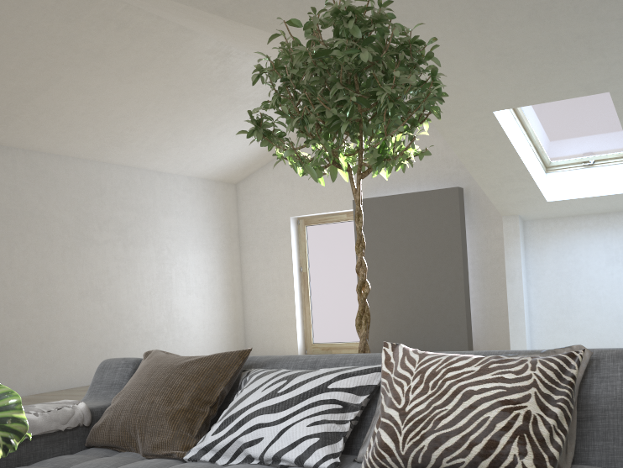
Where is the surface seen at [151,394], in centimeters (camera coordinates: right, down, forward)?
(-51, 52, 246)

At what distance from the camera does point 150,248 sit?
34.3 ft

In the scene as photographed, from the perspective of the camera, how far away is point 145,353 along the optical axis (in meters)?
2.82

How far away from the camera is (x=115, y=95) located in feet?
28.3

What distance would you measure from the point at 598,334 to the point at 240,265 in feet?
19.3

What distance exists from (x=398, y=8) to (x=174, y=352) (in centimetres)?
641

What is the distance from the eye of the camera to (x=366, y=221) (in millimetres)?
10454

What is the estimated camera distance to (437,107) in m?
2.94

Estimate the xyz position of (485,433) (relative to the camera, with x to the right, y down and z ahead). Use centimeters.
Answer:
(39, 46, 164)

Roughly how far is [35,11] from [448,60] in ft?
11.9

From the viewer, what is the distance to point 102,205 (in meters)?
9.84

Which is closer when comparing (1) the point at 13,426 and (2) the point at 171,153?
(1) the point at 13,426

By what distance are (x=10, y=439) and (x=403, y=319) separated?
9485 millimetres

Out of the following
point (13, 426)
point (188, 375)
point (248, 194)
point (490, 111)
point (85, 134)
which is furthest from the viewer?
point (248, 194)

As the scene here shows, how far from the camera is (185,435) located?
91.6 inches

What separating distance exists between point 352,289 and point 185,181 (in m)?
2.86

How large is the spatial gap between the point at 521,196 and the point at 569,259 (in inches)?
39.0

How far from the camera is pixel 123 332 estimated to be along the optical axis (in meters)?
9.89

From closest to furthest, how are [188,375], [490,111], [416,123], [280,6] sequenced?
[188,375]
[416,123]
[280,6]
[490,111]

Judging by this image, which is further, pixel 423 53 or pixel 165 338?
pixel 165 338

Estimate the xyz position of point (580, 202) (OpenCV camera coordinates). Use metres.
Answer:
(2.98, -0.37, 8.03)

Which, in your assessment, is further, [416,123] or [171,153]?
[171,153]

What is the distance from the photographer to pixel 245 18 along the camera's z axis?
6.20 metres
